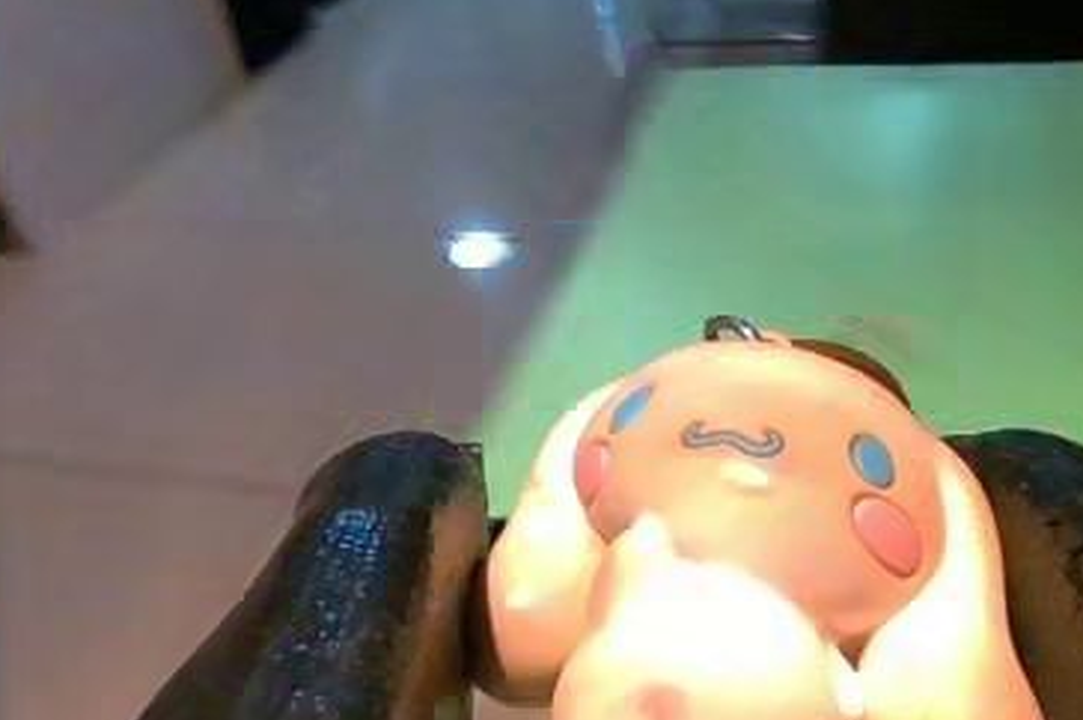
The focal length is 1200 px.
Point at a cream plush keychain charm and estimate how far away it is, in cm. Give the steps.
Position in the image: (748, 569)
Opposite edges: (479, 677), (997, 544)
Apparent size = √((997 - 479)² + (677 - 544)²) = 535 px
True size ≈ 3.9 cm
Distance = focal length · true size / apparent size = 1200 · 3.9 / 535 = 8.7 cm
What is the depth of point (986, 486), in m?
0.09
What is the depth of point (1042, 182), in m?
0.53
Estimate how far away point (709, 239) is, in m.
0.52
